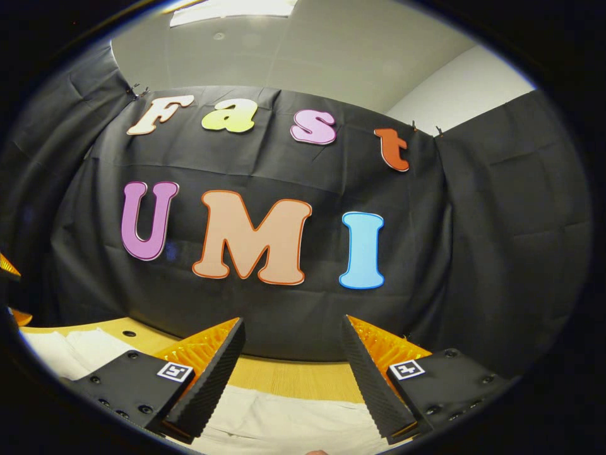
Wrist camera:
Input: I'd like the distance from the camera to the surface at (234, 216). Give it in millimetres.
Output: approximately 607 mm
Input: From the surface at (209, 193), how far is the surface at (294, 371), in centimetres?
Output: approximately 73.1 cm
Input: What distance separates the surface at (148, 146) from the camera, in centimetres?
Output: approximately 56.3 cm
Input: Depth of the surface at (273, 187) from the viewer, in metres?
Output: approximately 0.648 m
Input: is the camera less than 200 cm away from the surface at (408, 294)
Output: yes
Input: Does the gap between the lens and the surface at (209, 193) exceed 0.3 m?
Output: yes
